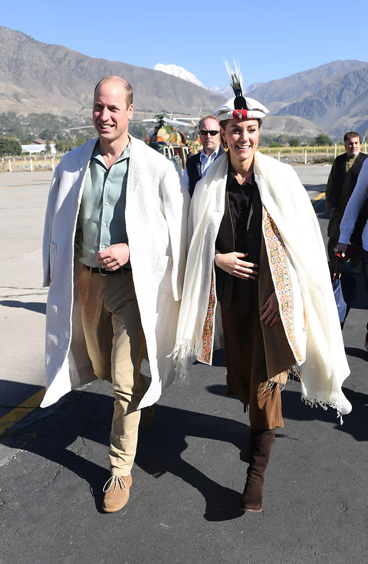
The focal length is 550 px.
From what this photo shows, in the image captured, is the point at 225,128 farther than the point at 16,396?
No

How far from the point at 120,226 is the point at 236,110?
0.87 m

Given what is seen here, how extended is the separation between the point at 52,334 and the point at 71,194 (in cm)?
82

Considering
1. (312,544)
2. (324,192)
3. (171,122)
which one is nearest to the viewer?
(312,544)

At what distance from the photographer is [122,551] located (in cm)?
256

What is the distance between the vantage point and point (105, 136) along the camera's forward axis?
9.66 feet

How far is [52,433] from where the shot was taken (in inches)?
146

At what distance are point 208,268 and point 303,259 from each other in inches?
19.3

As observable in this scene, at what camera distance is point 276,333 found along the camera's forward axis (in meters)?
2.82

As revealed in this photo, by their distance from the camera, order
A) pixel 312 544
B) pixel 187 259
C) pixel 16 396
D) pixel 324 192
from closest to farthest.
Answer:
pixel 312 544 < pixel 187 259 < pixel 16 396 < pixel 324 192

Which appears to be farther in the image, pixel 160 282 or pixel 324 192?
pixel 324 192

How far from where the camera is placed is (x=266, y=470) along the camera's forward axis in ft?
10.6

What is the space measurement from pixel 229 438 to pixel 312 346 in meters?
1.08

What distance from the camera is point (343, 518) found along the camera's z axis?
2.76 meters

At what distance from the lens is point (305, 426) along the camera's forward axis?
3.73 metres

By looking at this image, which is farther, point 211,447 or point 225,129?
point 211,447

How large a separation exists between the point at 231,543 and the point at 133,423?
809 mm

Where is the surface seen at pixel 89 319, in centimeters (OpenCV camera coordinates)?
(-56, 22, 324)

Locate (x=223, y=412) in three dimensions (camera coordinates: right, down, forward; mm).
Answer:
(285, 947, 3965)

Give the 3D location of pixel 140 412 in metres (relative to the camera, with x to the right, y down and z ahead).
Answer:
(-0.27, 0.81, 3.40)

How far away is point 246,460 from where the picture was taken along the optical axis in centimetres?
334

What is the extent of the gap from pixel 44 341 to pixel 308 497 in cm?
325

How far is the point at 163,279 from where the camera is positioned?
307cm
